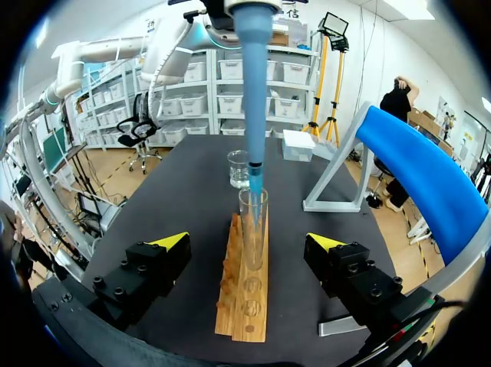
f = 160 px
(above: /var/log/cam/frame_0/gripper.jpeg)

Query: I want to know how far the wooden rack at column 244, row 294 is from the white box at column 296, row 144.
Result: 47.6 centimetres
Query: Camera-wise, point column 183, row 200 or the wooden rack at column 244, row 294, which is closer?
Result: the wooden rack at column 244, row 294
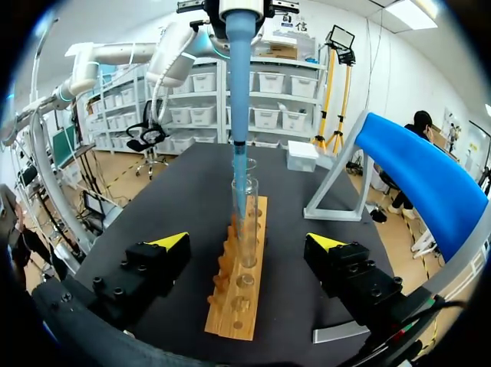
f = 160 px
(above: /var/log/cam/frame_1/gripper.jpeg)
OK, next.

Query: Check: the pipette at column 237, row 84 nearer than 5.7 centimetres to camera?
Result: nope
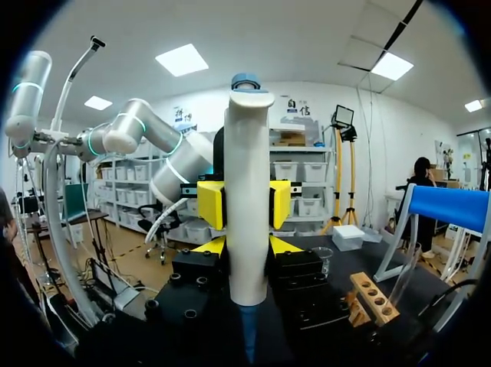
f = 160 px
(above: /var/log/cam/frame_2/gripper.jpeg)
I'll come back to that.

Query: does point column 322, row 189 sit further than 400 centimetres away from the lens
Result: nope
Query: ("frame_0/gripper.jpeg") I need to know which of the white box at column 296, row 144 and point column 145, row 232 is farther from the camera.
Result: the white box at column 296, row 144
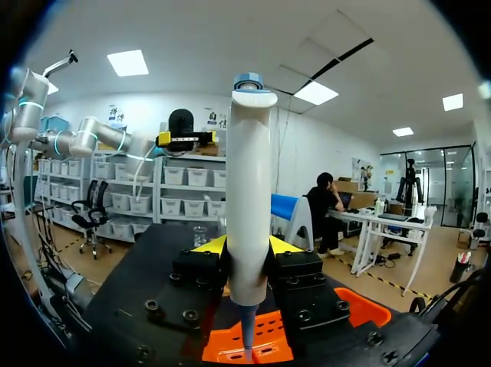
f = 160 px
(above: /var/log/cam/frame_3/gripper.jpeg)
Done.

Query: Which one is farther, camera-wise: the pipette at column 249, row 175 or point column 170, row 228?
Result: point column 170, row 228
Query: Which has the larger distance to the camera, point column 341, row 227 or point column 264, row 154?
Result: point column 341, row 227
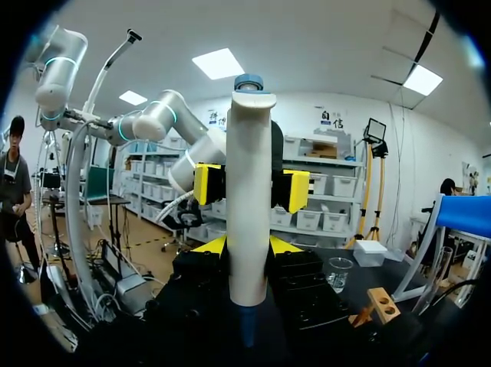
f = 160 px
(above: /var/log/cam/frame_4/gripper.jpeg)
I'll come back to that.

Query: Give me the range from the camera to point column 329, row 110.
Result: 217.5 centimetres
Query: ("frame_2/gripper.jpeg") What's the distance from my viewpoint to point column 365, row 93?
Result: 207.8 centimetres
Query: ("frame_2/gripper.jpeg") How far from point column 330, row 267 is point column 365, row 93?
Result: 311.0 centimetres
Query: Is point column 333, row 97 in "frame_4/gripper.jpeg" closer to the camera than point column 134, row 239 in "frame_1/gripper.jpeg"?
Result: nope
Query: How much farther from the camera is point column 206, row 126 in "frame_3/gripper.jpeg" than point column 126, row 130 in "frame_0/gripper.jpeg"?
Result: 70.6 centimetres
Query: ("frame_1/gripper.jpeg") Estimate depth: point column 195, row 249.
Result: 28.4 centimetres
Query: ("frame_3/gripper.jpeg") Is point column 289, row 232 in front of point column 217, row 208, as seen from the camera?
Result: yep
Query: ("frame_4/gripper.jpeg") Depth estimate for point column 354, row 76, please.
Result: 159.2 centimetres
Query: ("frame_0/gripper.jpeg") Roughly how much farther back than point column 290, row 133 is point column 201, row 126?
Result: 141.9 centimetres
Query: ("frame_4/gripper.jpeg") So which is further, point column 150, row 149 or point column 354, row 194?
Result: point column 150, row 149
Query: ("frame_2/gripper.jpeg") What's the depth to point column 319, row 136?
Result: 224.7 centimetres
